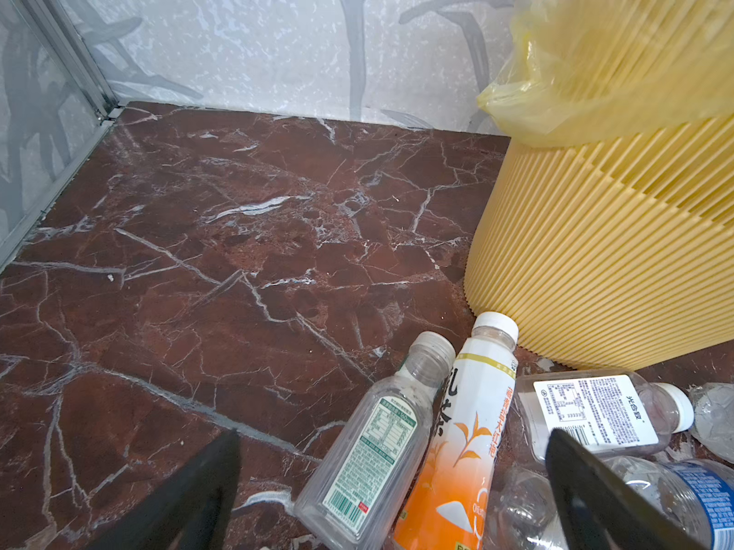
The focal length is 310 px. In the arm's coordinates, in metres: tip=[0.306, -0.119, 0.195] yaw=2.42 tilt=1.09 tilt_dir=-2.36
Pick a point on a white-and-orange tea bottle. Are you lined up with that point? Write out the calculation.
White-and-orange tea bottle: pixel (441, 522)
Going straight down, the gripper lands at: (363, 481)
Offset right in the image: about 0.050 m
Offset up in the image: about -0.020 m
Image right, in the arm's axes = (cos(yaw), sin(yaw)) = (cos(2.42), sin(2.42)) = (-0.751, 0.661)
Image up, in the arm's axes = (-sin(yaw), cos(yaw)) = (-0.661, -0.751)
Move = offset right * image right + offset up * image up = 0.050 * (-0.751, 0.661) + (-0.020) * (-0.661, -0.751) = (-0.024, 0.048) m
Goal = tip + move = (0.306, -0.119) + (-0.024, 0.048) = (0.282, -0.071) m
Length of the move = sqrt((-0.024)^2 + 0.048^2) = 0.054 m
Lined up (within 0.02 m)? 0.054 >= 0.02, so no
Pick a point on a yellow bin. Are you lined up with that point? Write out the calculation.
Yellow bin: pixel (655, 239)
Going straight down, the gripper lands at: (363, 481)
Offset right in the image: about 0.149 m
Offset up in the image: about 0.099 m
Image right, in the arm's axes = (cos(yaw), sin(yaw)) = (cos(2.42), sin(2.42)) = (-0.751, 0.661)
Image up, in the arm's axes = (-sin(yaw), cos(yaw)) = (-0.661, -0.751)
Move = offset right * image right + offset up * image up = 0.149 * (-0.751, 0.661) + 0.099 * (-0.661, -0.751) = (-0.177, 0.024) m
Goal = tip + move = (0.306, -0.119) + (-0.177, 0.024) = (0.129, -0.095) m
Length of the move = sqrt((-0.177)^2 + 0.024^2) = 0.179 m
Lined up (within 0.02 m)? 0.179 >= 0.02, so no
